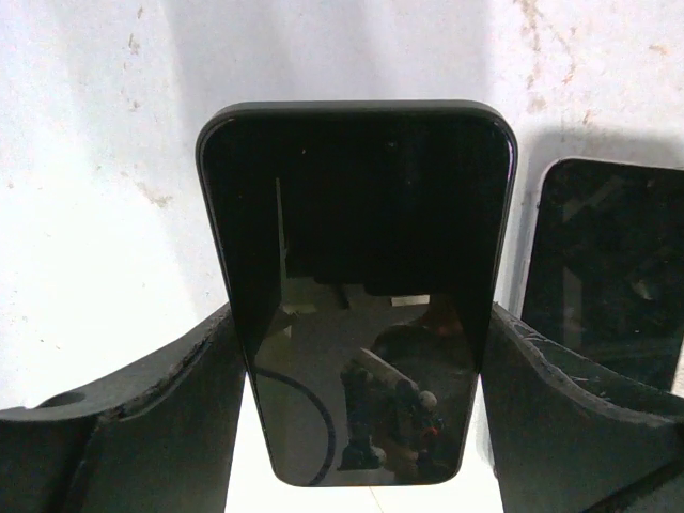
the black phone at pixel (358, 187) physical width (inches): 3
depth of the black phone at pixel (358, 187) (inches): 4
